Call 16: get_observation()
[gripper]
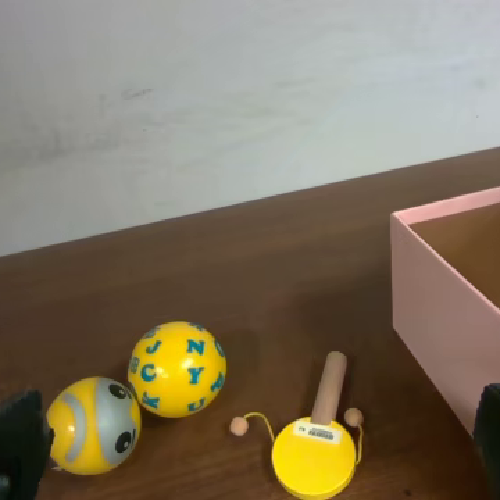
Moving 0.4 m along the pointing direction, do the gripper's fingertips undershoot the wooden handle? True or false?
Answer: False.
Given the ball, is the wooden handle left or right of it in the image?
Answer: Right.
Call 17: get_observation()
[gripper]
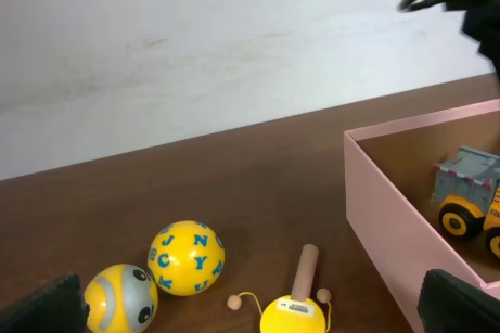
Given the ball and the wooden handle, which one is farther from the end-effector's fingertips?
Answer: The wooden handle.
